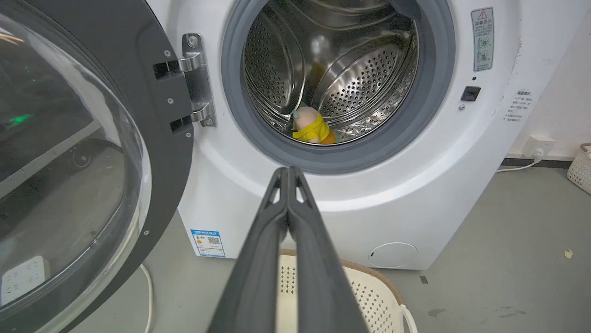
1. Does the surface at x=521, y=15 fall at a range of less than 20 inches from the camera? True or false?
true
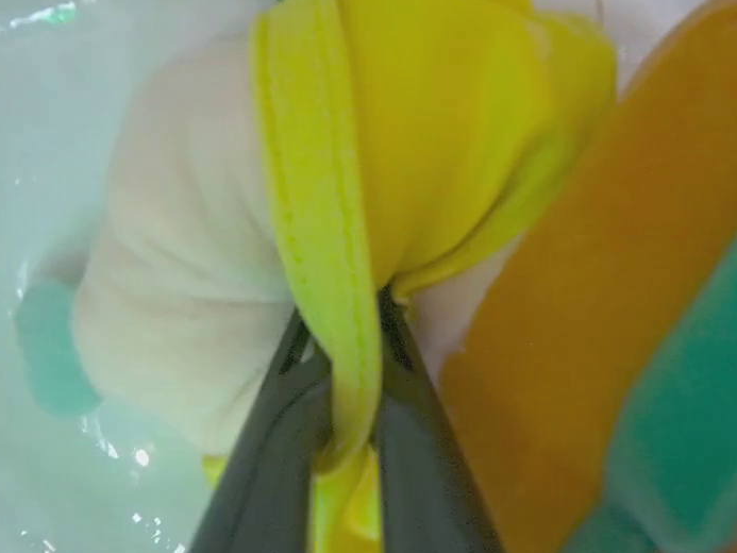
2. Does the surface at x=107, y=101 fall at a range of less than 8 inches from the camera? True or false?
true
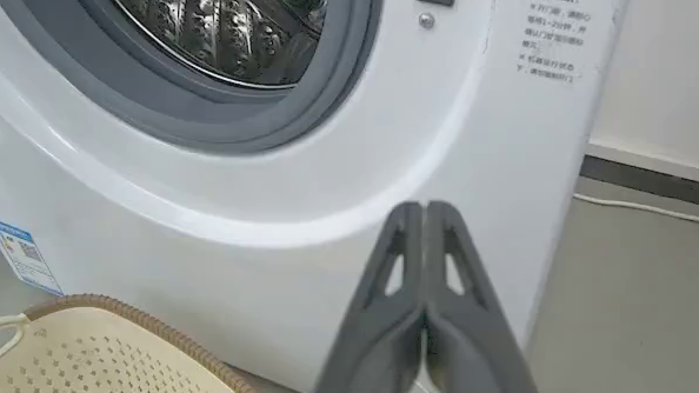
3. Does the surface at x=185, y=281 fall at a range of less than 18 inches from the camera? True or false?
false
